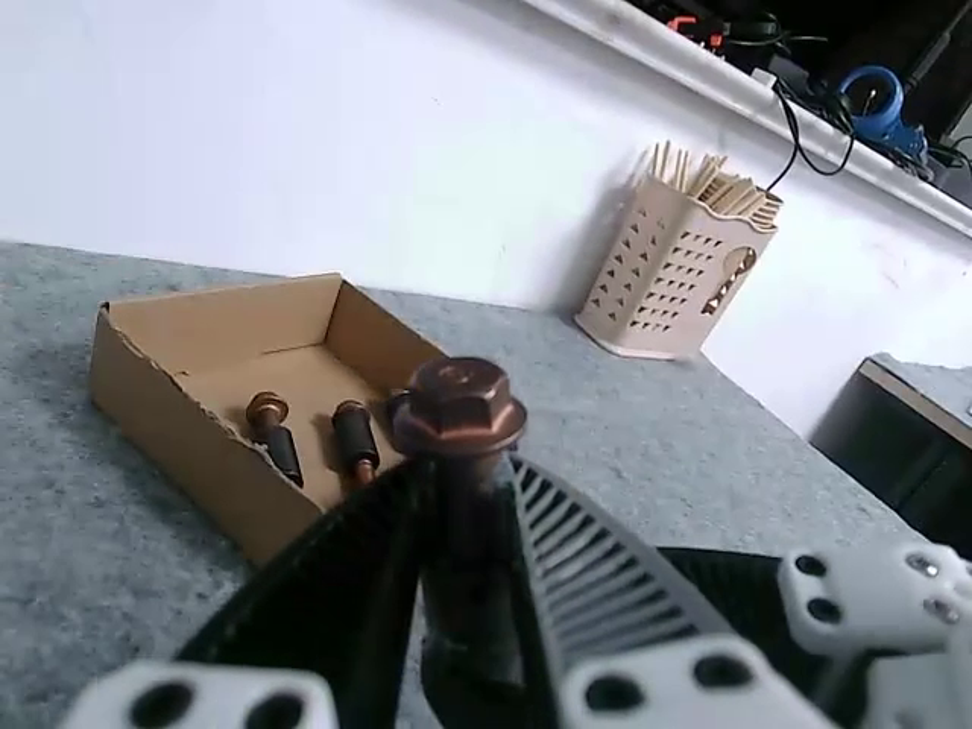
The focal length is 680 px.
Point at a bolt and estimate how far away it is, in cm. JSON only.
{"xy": [459, 412], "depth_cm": 10.8}
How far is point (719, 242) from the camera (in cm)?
62.2
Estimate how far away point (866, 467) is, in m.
1.16
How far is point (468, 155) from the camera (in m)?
0.53
